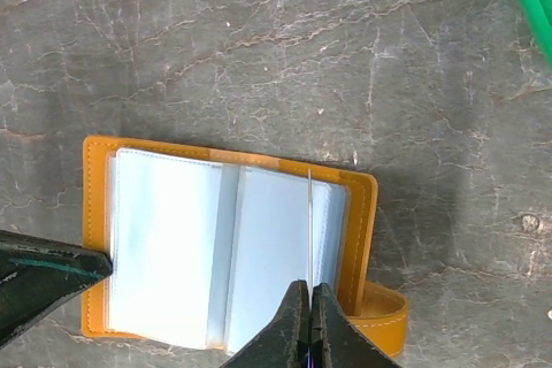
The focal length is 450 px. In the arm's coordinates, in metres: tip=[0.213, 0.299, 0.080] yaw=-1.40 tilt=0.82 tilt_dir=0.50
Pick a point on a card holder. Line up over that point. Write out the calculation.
Card holder: pixel (376, 308)
Going straight down, the gripper lands at: (344, 270)
Gap right in the picture: about 0.012 m
Gap up in the picture: about -0.016 m
Picture right, in the arm's axes = (cos(yaw), sin(yaw)) = (cos(-1.40), sin(-1.40)) = (0.170, -0.985)
Picture up, in the arm's axes = (-sin(yaw), cos(yaw)) = (0.985, 0.170)
Move = gap right * picture right + gap up * picture up = 0.012 * (0.170, -0.985) + (-0.016) * (0.985, 0.170) = (-0.014, -0.015) m
New position = tip + move = (0.213, 0.299) + (-0.014, -0.015) = (0.199, 0.284) m
Length of the move = sqrt((-0.014)^2 + (-0.015)^2) = 0.021 m
Lined up before moving (within 0.02 m)? 0.021 >= 0.02, so no
